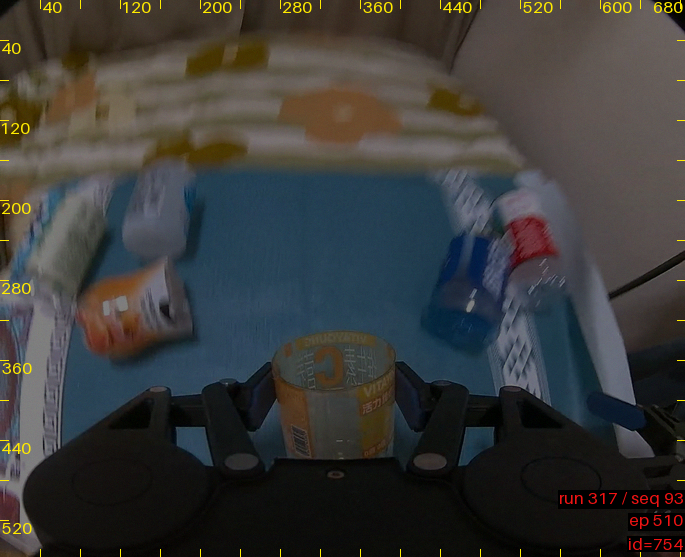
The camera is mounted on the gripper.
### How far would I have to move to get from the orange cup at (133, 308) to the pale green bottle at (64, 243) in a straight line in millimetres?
approximately 111 mm

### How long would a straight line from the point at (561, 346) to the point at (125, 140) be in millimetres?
approximately 932 mm

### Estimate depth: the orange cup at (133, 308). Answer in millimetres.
approximately 190 mm

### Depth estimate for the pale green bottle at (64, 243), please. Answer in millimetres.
approximately 200 mm

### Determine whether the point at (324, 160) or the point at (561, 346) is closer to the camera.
the point at (561, 346)

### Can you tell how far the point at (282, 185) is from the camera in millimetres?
approximately 321 mm

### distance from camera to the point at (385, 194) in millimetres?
approximately 337 mm

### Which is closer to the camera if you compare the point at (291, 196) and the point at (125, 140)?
the point at (291, 196)

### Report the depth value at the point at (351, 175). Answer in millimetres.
approximately 342 mm

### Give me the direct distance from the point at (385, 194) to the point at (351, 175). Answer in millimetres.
approximately 44 mm

